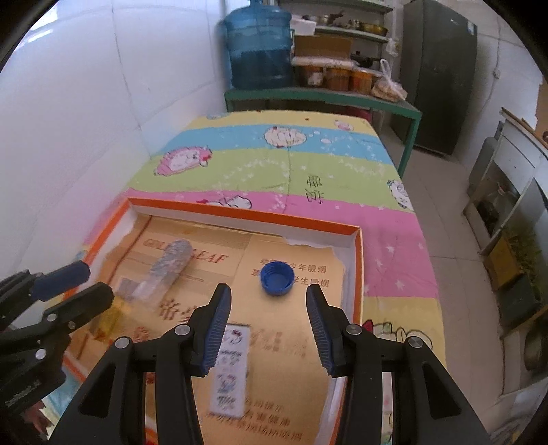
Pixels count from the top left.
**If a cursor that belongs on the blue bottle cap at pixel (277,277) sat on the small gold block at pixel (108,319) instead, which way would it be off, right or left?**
Left.

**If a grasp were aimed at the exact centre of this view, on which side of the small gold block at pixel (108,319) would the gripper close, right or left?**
Right.

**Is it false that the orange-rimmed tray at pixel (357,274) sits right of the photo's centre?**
No.

